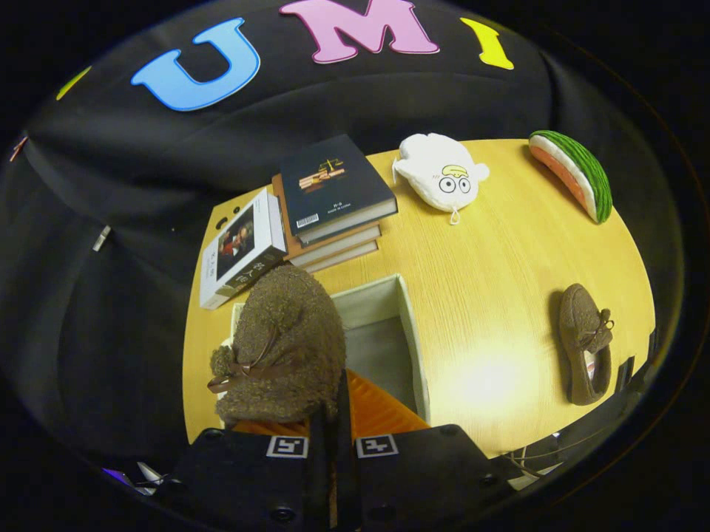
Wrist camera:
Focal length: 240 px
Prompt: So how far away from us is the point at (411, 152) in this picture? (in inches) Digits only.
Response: 15.9

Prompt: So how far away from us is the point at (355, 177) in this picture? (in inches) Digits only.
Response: 15.0

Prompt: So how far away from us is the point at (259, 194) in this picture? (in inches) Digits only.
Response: 17.5

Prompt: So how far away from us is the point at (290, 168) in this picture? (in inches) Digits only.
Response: 17.8

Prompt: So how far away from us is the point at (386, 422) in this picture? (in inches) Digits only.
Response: 3.1

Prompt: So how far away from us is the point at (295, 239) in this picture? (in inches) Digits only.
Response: 15.4

